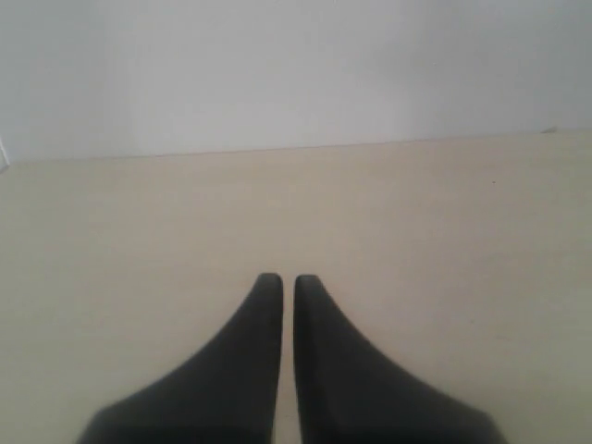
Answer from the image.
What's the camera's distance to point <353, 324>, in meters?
0.370 m.
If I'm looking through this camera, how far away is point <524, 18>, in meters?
0.573 m.
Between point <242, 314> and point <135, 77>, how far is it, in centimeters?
57.7 cm.
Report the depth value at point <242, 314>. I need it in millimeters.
90 mm.
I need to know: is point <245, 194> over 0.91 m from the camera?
No.
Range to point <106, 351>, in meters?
0.366 m.
